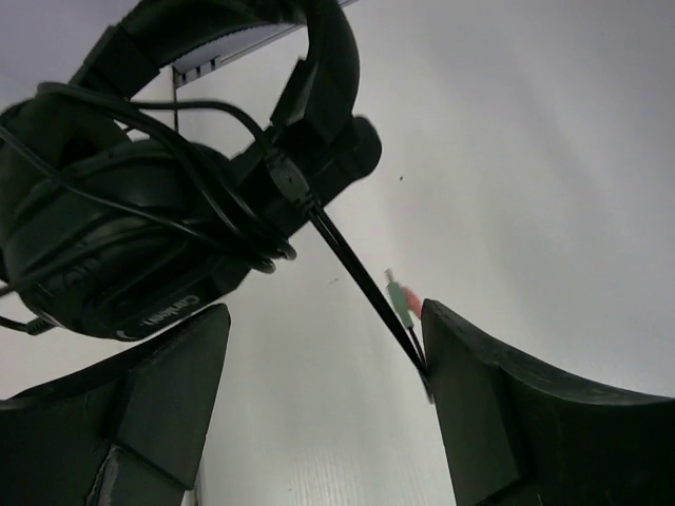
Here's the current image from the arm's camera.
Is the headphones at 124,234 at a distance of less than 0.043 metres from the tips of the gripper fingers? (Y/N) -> N
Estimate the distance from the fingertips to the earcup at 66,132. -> 0.130 metres
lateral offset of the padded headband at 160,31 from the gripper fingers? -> left 0.087 metres
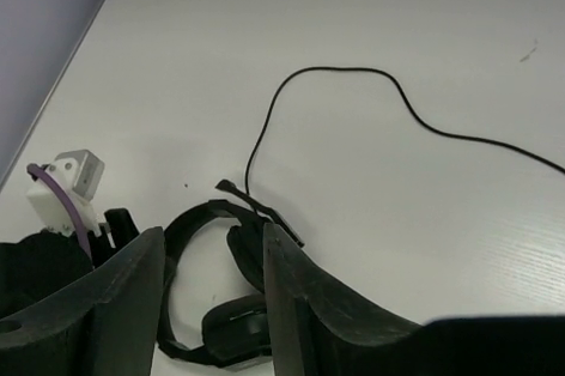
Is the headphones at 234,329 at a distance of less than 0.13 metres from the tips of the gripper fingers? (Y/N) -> N
